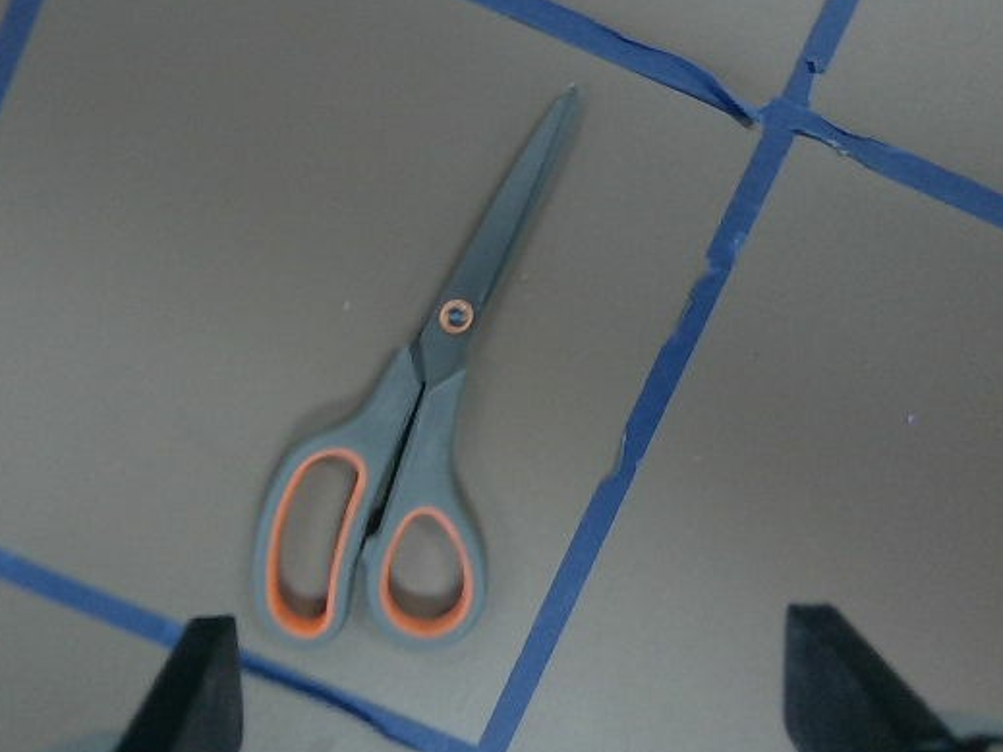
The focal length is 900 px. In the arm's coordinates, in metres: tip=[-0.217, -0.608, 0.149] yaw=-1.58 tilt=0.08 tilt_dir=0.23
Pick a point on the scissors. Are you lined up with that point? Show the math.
Scissors: at (393, 445)
Spot straight below the gripper: (487, 464)
Error right in the picture ≈ -0.031 m
Error up in the picture ≈ 0.009 m
Picture right, in the arm's axes = (cos(yaw), sin(yaw)) = (cos(-1.58), sin(-1.58)) = (-0.009, -1.000)
Picture up, in the arm's axes = (-sin(yaw), cos(yaw)) = (1.000, -0.009)
Move = error right * picture right + error up * picture up = -0.031 * (-0.009, -1.000) + 0.009 * (1.000, -0.009) = (0.009, 0.031) m
New position = tip + move = (-0.217, -0.608) + (0.009, 0.031) = (-0.208, -0.577) m
Length of the move = sqrt(0.009^2 + 0.031^2) = 0.032 m
Lined up (within 0.02 m)? 0.032 >= 0.02, so no
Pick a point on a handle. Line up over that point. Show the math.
Handle: at (424, 490)
Spot straight below the gripper: (487, 464)
Error right in the picture ≈ -0.021 m
Error up in the picture ≈ -0.006 m
Picture right, in the arm's axes = (cos(yaw), sin(yaw)) = (cos(-1.58), sin(-1.58)) = (-0.009, -1.000)
Picture up, in the arm's axes = (-sin(yaw), cos(yaw)) = (1.000, -0.009)
Move = error right * picture right + error up * picture up = -0.021 * (-0.009, -1.000) + (-0.006) * (1.000, -0.009) = (-0.006, 0.021) m
New position = tip + move = (-0.217, -0.608) + (-0.006, 0.021) = (-0.223, -0.587) m
Length of the move = sqrt((-0.006)^2 + 0.021^2) = 0.022 m
Lined up before moving (within 0.02 m)? 0.022 >= 0.02, so no
